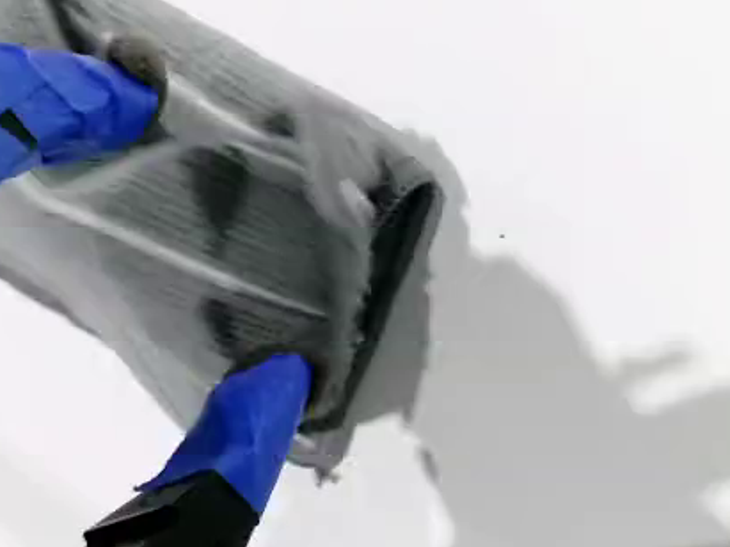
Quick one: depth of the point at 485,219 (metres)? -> ~0.176 metres
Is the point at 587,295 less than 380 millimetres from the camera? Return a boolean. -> true
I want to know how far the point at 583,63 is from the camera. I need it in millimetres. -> ~158 millimetres
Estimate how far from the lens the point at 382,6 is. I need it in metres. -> ~0.173 metres
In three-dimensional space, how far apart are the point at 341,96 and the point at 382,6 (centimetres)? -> ~2.2 centimetres
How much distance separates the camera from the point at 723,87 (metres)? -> ~0.148 metres
